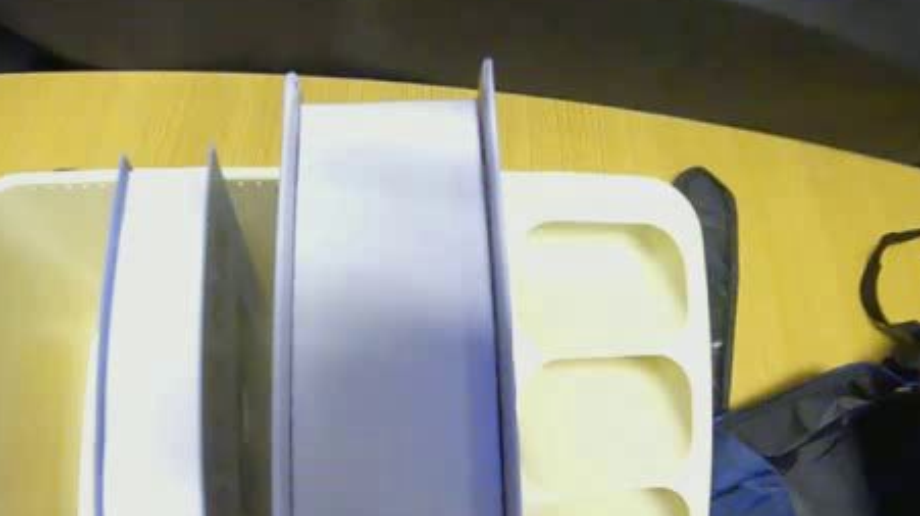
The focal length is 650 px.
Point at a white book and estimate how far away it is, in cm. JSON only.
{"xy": [398, 455], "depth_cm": 10.6}
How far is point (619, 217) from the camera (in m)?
0.286
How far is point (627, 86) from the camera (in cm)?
52.1
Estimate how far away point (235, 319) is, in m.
0.247
